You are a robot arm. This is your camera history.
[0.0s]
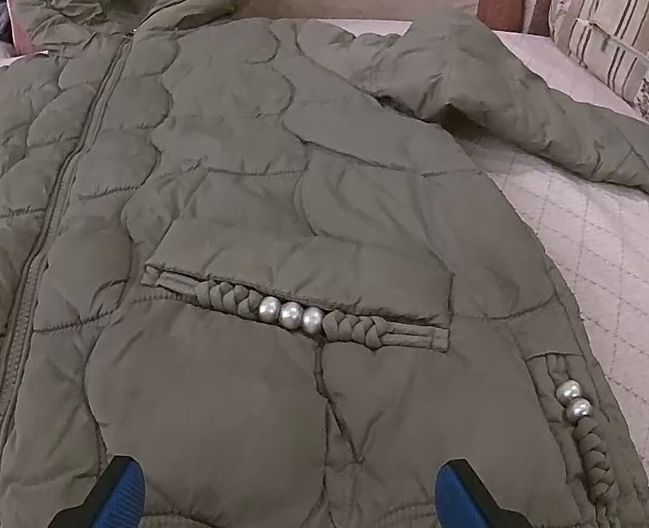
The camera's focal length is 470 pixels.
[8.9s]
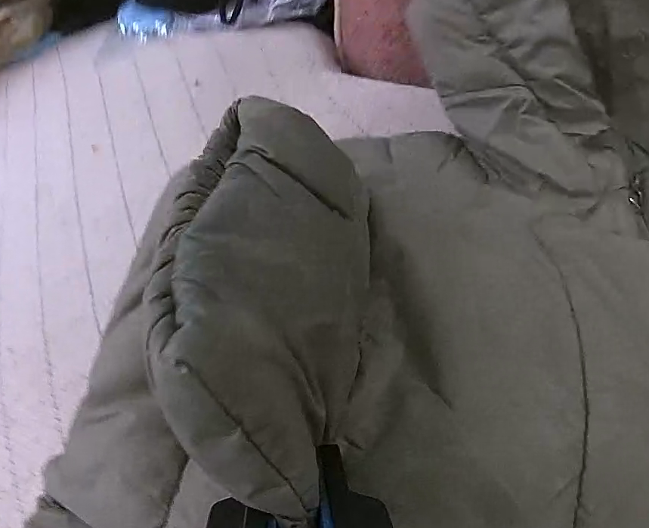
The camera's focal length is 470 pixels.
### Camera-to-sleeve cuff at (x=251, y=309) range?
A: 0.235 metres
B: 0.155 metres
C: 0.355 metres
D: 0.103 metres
D

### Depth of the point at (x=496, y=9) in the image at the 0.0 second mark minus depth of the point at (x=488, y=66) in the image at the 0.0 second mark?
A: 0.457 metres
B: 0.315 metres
B

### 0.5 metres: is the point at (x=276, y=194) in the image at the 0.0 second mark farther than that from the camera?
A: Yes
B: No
B

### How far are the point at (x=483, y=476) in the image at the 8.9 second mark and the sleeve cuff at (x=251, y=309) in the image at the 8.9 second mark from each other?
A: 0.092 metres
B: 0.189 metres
A

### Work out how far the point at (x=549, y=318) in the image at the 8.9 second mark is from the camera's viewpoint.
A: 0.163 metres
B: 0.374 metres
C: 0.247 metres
A

